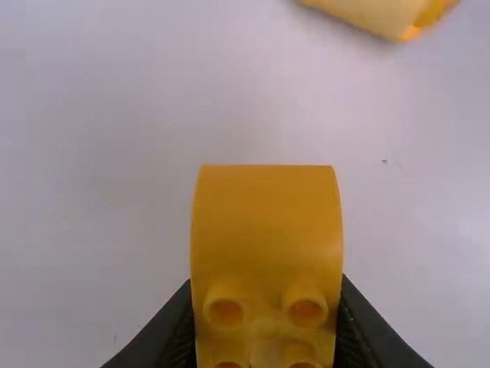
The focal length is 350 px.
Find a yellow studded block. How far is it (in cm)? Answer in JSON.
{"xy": [267, 228], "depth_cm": 7.5}
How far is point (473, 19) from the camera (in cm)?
15.0
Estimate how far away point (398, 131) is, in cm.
15.8
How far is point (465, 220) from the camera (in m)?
0.171
